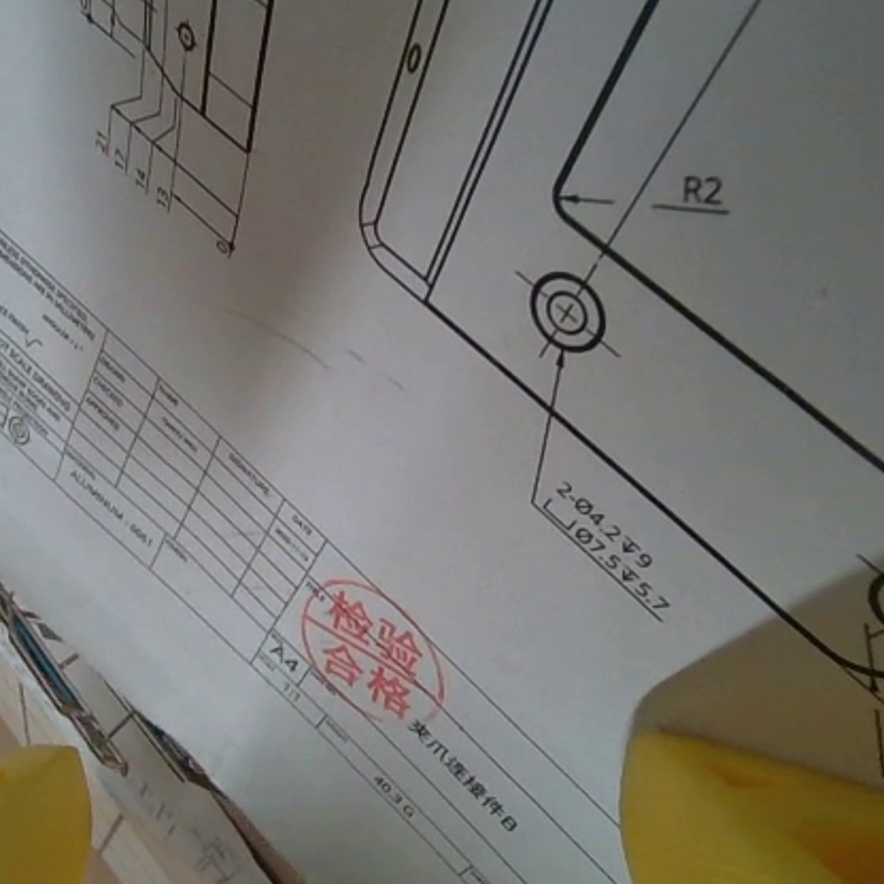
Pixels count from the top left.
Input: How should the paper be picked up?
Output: Grip it gently near an edge so that it doesn't crease or tear.
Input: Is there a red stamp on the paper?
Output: Yes, there is.
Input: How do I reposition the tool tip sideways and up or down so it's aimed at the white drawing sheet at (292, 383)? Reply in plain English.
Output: To face the white drawing sheet at (292, 383) head-on, the hand should translate 0.3 in to the left and 1.5 in up.
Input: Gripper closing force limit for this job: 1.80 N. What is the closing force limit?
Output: The closing force limit is 1.80 N.
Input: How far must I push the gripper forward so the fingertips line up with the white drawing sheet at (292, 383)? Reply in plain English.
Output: The approach depth from the fingertips to the white drawing sheet at (292, 383) is about 1.1 in.
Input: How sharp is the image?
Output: Slightly soft, with small text blurry.
